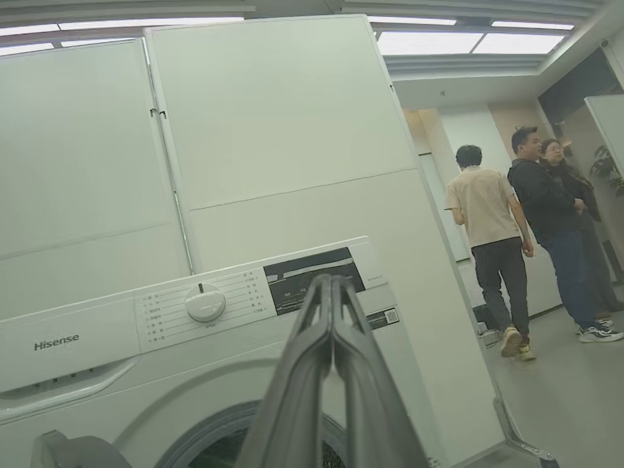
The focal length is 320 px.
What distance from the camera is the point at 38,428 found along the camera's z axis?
35.3cm

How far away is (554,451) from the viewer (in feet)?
3.382

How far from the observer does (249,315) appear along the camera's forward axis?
1.440 feet

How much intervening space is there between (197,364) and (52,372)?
16.3 cm

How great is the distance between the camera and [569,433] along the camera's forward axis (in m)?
1.098

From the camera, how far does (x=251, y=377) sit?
1.400ft

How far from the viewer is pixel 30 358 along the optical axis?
371 mm

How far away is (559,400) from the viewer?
1.348 m

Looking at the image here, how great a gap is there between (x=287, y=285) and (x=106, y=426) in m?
0.268

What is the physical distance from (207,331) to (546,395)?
1713 millimetres

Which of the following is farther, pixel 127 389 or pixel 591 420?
pixel 591 420

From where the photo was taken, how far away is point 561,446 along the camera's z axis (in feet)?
3.429

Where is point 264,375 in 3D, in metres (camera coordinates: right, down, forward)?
(-0.064, 0.191, 0.433)

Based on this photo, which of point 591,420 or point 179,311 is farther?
point 591,420

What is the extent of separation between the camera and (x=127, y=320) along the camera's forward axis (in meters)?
0.408

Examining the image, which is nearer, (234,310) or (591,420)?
(234,310)

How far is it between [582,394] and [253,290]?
5.475ft

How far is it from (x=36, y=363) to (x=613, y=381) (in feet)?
6.638

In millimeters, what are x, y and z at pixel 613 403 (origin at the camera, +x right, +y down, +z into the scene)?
(1204, 680, 1179)

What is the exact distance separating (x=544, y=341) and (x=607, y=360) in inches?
24.52

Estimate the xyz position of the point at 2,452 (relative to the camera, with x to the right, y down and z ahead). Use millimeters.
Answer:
(-343, 242, 340)
